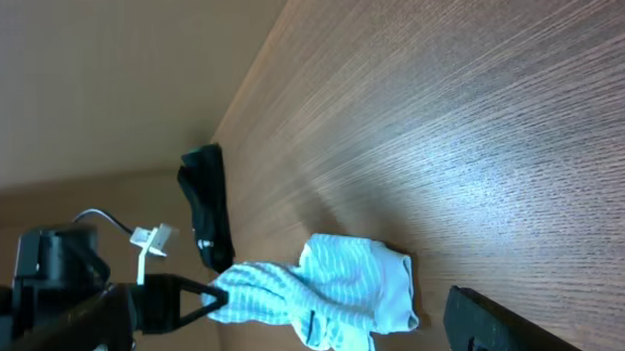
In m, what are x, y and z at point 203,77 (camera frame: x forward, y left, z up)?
(0.583, 0.185, 0.165)

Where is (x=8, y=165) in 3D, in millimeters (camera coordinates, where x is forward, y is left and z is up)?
(735, 668, 23)

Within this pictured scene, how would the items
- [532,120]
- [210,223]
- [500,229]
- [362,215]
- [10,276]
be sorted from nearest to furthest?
[532,120]
[500,229]
[362,215]
[210,223]
[10,276]

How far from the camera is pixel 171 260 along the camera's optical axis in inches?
41.12

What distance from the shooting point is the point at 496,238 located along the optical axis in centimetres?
22.3

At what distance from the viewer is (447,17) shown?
237 millimetres

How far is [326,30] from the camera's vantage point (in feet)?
1.210

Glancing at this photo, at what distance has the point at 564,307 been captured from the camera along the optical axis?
7.59 inches

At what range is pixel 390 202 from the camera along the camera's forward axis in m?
0.308

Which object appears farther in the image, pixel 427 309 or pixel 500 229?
pixel 427 309

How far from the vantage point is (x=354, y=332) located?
1.000 ft

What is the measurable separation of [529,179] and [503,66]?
0.067m

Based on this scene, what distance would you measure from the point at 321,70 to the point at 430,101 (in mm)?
161

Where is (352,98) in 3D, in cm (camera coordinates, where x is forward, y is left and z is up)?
(34.0, -3.8, 7.5)

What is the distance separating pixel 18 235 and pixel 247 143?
75.9 cm

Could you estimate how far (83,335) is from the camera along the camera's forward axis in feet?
0.230

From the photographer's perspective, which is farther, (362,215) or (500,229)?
(362,215)

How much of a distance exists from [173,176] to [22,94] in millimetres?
585

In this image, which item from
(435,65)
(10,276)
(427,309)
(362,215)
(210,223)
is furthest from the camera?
(10,276)

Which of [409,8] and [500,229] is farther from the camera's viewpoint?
[409,8]

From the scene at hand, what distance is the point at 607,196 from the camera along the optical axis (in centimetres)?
17.1

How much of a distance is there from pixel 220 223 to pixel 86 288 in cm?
43.7

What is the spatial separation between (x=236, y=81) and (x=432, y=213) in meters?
0.466
